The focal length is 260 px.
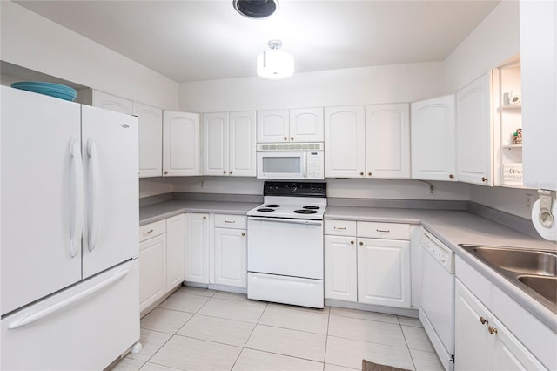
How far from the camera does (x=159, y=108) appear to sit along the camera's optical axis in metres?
2.99

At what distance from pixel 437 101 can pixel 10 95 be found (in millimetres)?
2882

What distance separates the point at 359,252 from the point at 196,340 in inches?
61.8

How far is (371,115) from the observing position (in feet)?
8.67

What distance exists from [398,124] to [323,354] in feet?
7.16

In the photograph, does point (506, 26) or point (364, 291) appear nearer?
point (506, 26)

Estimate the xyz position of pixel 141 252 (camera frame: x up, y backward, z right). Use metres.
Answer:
(-0.58, -2.21, -1.19)

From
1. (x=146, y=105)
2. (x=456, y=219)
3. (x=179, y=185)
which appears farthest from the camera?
(x=179, y=185)

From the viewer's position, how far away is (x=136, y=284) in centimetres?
186

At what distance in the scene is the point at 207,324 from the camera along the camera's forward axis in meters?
2.22

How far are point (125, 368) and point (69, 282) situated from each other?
0.79 meters

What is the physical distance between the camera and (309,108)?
109 inches

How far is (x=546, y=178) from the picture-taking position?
81 cm

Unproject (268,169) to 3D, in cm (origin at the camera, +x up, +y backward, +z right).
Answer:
(18, -290, -11)

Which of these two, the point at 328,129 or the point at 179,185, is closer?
the point at 328,129

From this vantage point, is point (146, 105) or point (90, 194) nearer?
point (90, 194)

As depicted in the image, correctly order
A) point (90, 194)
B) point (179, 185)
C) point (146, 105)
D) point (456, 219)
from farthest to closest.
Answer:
point (179, 185)
point (146, 105)
point (456, 219)
point (90, 194)

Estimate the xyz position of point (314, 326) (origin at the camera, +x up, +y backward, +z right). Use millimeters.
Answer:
(-1216, -2209, 312)

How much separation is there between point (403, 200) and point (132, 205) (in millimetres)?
2614

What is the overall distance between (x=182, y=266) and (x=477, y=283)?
2610 millimetres

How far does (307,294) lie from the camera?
2455 millimetres

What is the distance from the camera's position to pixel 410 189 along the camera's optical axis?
282 cm

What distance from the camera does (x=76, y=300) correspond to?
1399 mm
